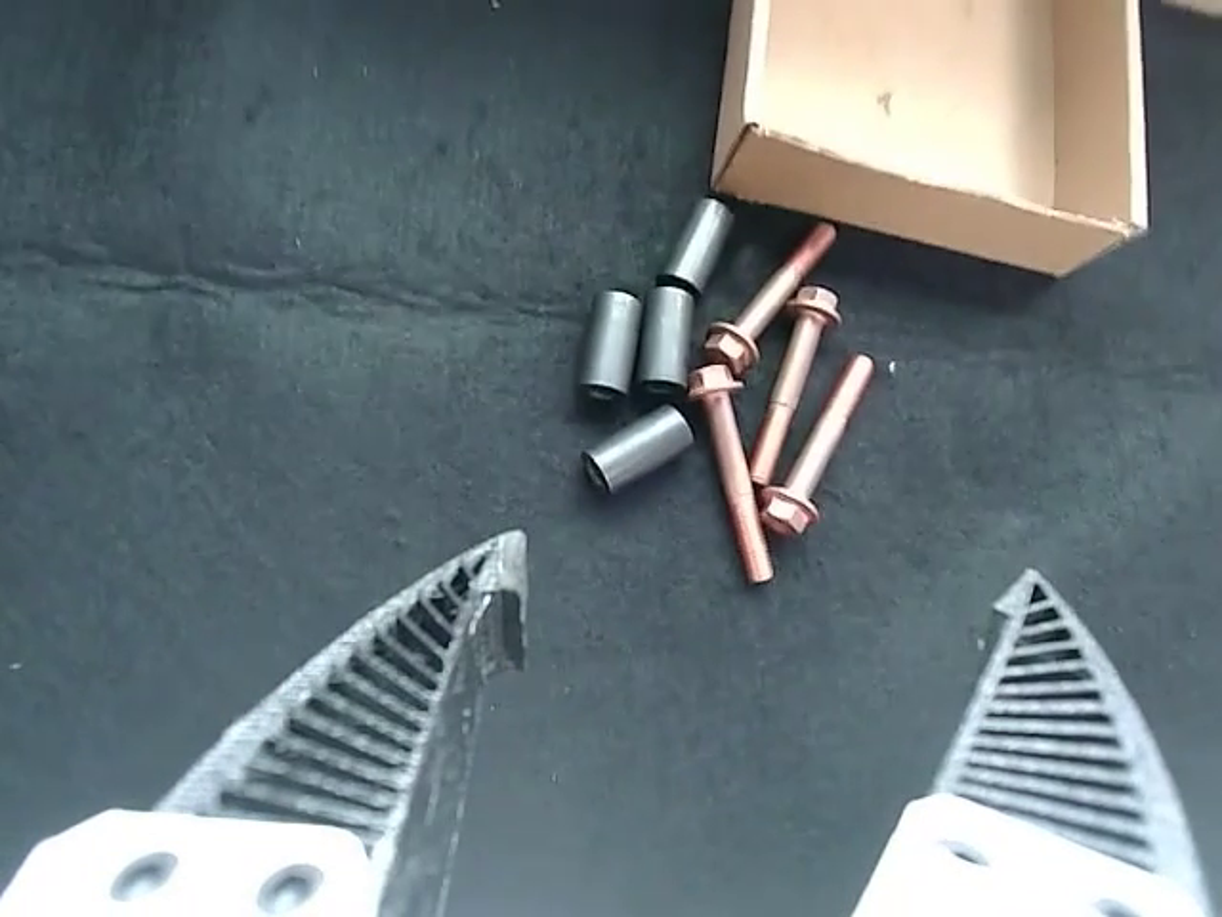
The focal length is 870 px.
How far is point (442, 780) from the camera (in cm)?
9.9
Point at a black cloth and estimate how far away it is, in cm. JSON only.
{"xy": [312, 234], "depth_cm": 30.7}
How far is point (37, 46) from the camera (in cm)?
30.4
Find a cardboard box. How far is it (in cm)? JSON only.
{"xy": [965, 125], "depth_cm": 35.7}
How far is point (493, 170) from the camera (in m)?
0.328
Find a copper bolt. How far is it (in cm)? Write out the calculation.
Position in the image: (711, 386)
Edges: (711, 365), (747, 578)
Apparent span = √((747 - 711)² + (578 - 365)²) = 216 px
True span ≈ 7.6 cm
Distance = focal length × true span / apparent span = 870 × 7.6 / 216 = 30.6 cm
